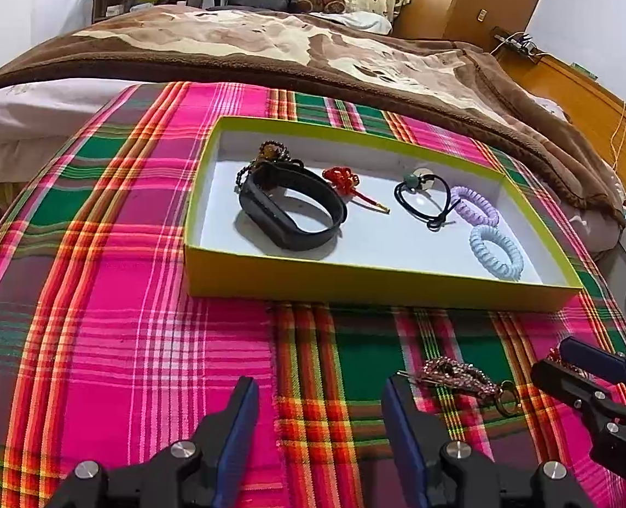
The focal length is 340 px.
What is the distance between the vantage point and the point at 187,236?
0.475 feet

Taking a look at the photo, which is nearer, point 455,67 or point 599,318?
point 599,318

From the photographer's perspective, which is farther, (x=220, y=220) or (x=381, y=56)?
(x=381, y=56)

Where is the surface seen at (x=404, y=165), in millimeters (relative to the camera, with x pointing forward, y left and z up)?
(285, -80, 80)

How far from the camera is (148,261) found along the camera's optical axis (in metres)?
0.17

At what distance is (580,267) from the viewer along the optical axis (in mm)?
289

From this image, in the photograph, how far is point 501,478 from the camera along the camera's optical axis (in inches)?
2.38

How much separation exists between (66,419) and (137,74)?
0.54 m

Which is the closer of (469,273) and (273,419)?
(273,419)

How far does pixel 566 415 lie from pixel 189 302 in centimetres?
24.2

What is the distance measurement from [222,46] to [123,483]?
0.90 metres

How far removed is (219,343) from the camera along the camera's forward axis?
0.478 ft

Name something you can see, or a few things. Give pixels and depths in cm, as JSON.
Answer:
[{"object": "pink-green plaid cloth", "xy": [104, 359], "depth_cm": 12.4}]

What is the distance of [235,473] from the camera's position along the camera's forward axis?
0.238ft

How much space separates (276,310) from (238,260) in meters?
0.04

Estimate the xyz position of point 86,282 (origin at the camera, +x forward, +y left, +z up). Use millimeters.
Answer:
(149, 120, -11)

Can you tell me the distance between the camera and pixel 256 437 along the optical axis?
120mm

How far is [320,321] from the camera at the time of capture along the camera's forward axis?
0.17 m
